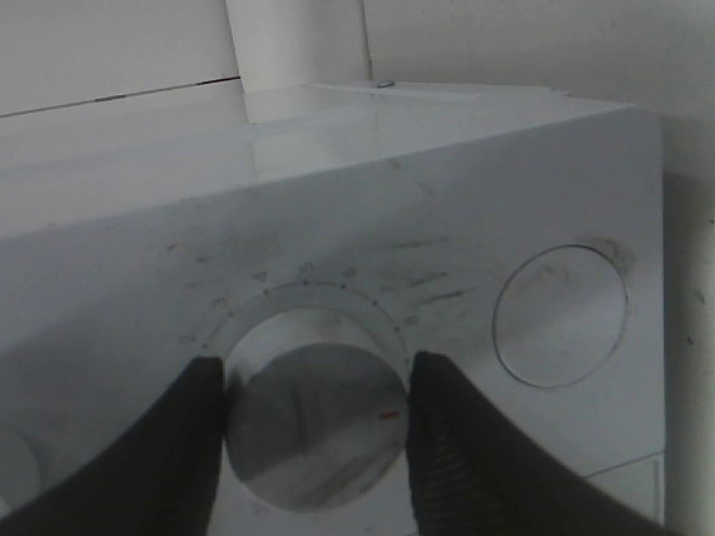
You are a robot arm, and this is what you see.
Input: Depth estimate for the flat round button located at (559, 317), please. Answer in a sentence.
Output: The image puts the flat round button located at (559, 317) at a depth of 149 mm.
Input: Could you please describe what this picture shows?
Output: Two dark gripper fingers are positioned on either side of a round knob on a pale, scuffed appliance panel, with a flat circular outline to the right.
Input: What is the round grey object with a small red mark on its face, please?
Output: It is a control knob.
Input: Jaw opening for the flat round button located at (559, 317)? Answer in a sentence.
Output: The flat round button located at (559, 317) measures 36 mm across.
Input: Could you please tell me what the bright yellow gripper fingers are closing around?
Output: The fingers are dark, not yellow; they're around a round knob.
